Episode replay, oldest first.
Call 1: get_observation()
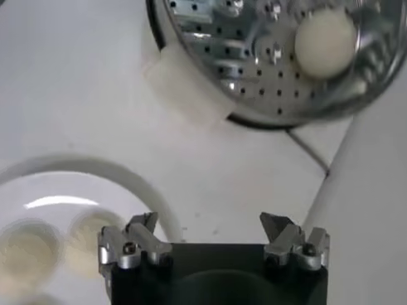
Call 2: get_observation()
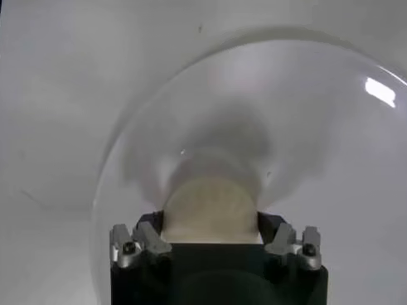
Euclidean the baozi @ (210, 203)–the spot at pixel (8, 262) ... 0.19 m
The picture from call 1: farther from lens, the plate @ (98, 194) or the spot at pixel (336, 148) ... The spot at pixel (336, 148)
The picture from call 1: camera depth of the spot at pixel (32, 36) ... 0.38 m
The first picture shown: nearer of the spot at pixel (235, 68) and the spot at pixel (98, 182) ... The spot at pixel (235, 68)
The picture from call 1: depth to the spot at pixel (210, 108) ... 0.26 m
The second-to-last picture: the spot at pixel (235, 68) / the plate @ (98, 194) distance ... 0.26 m
